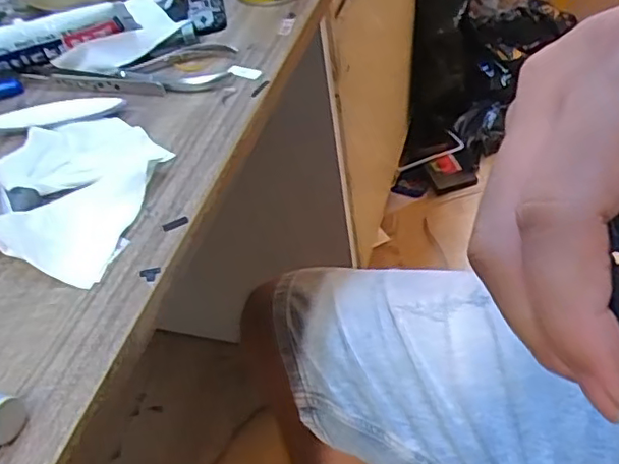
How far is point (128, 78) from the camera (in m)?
0.411
